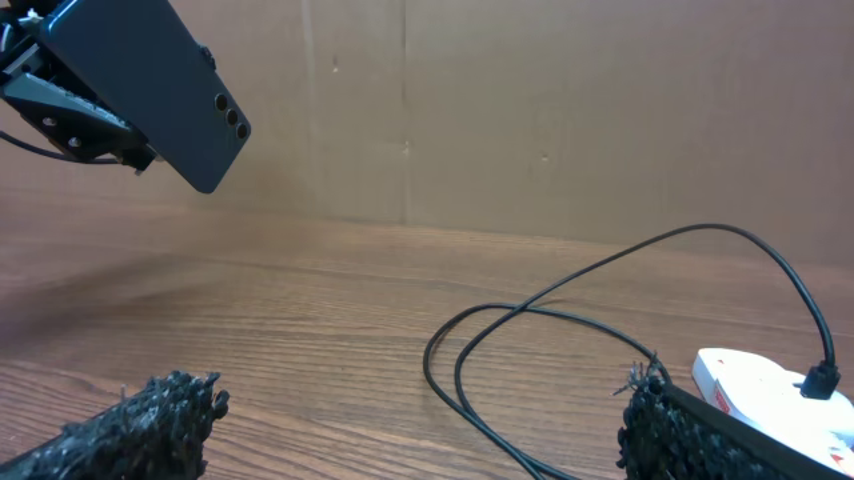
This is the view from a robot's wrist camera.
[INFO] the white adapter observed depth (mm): 288
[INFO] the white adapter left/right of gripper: right
